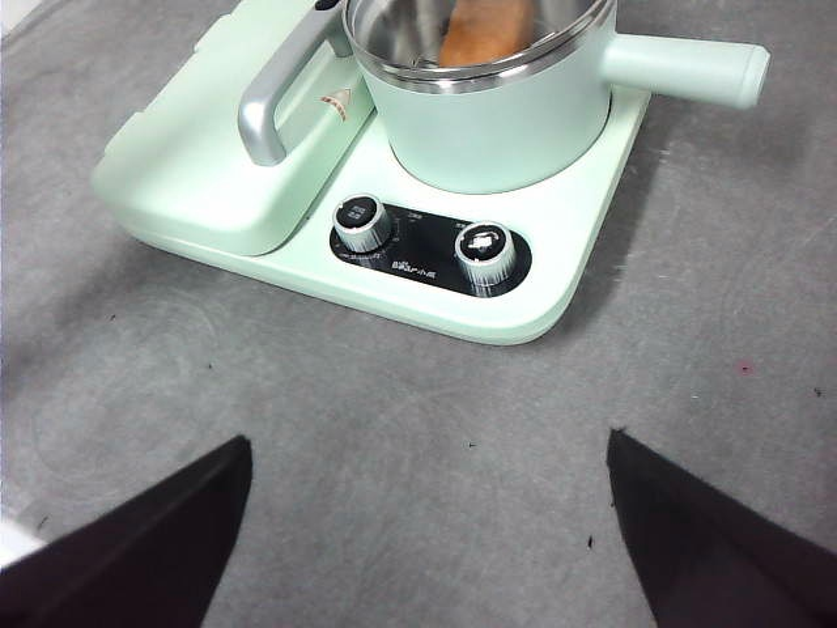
Query: how far to the orange-brown potato at <489, 29> from gripper tips in each direction
(A) left: 3 centimeters / up: 10 centimeters / forward: 27 centimeters
(B) right: 3 centimeters / up: 10 centimeters / forward: 27 centimeters
(C) right: 3 centimeters / down: 10 centimeters / forward: 27 centimeters
(D) left: 3 centimeters / down: 10 centimeters / forward: 27 centimeters
Result: B
Query: Distance the end effector must still advance to draw even with the lid at <420, 45>?
(A) 10 centimeters
(B) 17 centimeters
(C) 31 centimeters
Result: C
Query: find the forward offset of the knob at <361, 216> from the fingertips along the tool axis
(A) 52 centimeters
(B) 26 centimeters
Result: B
Query: If the jaws kept going straight ahead, would they pass within 2 centimeters of the knob at <361, 216>?
(A) No
(B) Yes
Result: A
Query: Does the robot need to move its hand up or down, as its camera sees things, to point at the lid at <420, 45>?
(A) down
(B) up
Result: B
